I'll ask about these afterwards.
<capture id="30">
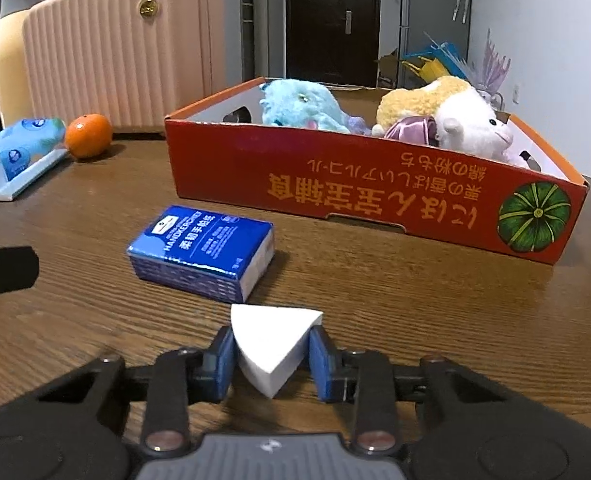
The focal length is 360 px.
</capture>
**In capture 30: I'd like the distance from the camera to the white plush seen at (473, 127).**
about 9.5 inches

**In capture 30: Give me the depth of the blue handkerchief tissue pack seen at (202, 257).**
about 7.5 inches

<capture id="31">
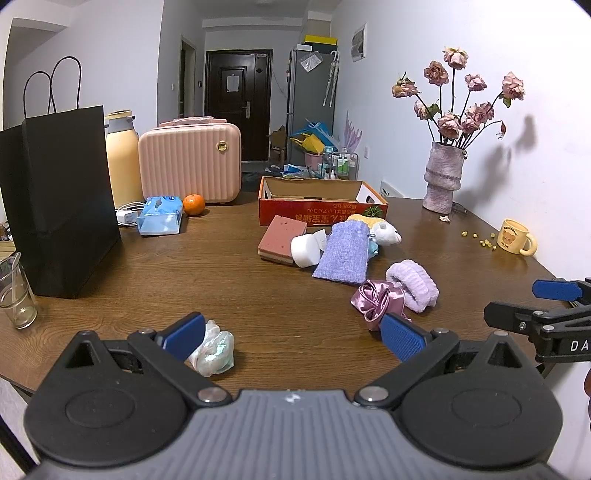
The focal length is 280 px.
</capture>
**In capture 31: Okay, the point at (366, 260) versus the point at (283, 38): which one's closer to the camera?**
the point at (366, 260)

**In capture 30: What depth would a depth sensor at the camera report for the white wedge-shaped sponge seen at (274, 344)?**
about 5.3 inches

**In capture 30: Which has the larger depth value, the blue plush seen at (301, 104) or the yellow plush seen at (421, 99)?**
the yellow plush

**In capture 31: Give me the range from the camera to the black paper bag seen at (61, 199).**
about 13.6 inches

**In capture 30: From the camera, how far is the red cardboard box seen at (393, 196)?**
about 9.6 inches

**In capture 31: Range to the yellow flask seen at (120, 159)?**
about 26.9 inches

